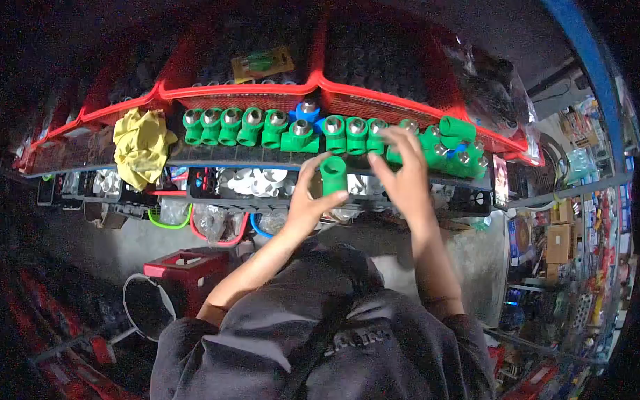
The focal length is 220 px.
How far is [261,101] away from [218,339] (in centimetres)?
34.8

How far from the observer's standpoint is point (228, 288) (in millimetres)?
302

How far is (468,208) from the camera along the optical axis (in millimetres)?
835

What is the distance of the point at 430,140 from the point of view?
372 mm

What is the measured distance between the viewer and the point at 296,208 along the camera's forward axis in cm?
30.0

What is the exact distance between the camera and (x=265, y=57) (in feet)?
1.094

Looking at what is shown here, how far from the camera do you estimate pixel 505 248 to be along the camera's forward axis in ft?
5.065

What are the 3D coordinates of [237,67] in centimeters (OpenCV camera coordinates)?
(-15.5, -24.9, 32.6)

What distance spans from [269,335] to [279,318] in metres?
0.023

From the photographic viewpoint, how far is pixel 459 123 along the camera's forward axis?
293 millimetres

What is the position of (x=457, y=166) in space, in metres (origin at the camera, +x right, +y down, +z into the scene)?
(0.288, -0.072, 0.380)

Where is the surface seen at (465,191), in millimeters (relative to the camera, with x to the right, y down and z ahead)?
(625, -39, 772)

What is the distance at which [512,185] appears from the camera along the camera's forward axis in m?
0.452

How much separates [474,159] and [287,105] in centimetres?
39.8

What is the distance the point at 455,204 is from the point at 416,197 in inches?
29.24

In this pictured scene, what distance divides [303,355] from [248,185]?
520mm

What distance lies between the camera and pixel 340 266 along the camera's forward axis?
36.6 centimetres

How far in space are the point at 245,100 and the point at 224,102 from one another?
39 millimetres
